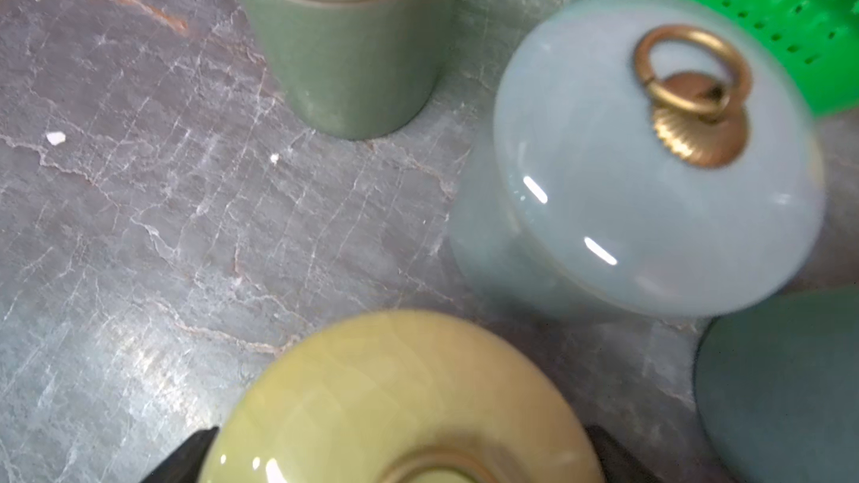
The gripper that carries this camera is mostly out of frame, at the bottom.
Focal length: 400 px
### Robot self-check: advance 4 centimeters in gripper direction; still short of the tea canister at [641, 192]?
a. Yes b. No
b.

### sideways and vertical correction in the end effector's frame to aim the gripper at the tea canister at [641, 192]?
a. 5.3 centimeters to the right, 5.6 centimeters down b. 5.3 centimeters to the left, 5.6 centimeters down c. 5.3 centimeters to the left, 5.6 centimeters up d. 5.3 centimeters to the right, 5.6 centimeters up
d.

